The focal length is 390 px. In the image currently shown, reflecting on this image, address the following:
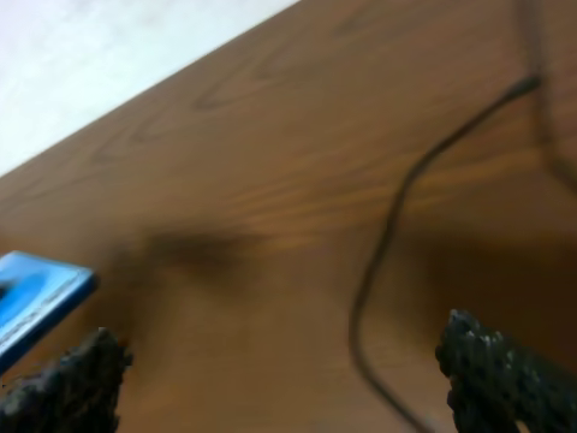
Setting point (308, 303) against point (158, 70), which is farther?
point (158, 70)

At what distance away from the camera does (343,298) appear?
0.915ft

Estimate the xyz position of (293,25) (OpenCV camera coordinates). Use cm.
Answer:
(0.6, -23.8, 48.5)

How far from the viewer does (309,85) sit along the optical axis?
1.358ft

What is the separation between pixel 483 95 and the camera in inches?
12.08

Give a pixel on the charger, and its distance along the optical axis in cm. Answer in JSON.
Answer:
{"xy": [388, 229], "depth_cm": 28.9}

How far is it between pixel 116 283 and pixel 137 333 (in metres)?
0.078

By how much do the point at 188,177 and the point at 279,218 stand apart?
0.492 ft

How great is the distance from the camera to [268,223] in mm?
346

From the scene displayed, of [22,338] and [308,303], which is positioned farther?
[308,303]

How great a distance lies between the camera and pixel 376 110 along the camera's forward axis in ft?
1.154

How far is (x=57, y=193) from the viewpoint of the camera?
22.95 inches

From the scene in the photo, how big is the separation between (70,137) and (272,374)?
1.960ft

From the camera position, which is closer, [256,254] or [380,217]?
[380,217]

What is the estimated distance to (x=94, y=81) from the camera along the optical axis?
0.573 meters

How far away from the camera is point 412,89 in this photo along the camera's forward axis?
1.129ft

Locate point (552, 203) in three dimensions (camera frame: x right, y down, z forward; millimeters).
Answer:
(161, -8, 245)

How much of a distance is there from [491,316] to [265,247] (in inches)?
6.90
